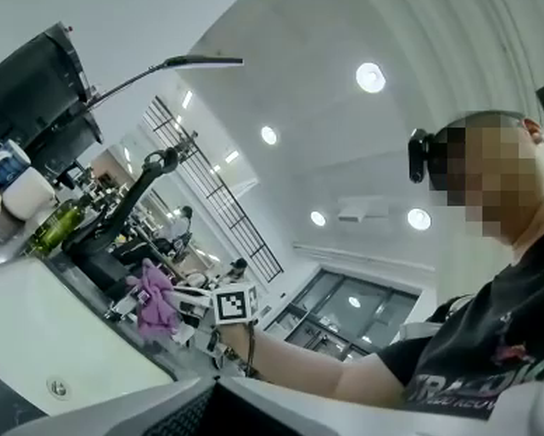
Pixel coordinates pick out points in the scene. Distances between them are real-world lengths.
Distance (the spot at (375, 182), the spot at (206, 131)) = 15 ft
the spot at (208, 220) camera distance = 20 ft
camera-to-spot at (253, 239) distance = 22 ft
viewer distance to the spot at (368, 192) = 16 ft
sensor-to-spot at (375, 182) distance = 16 ft
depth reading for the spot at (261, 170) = 22 ft
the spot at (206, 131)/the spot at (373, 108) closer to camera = the spot at (373, 108)
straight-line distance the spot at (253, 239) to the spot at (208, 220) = 5 ft
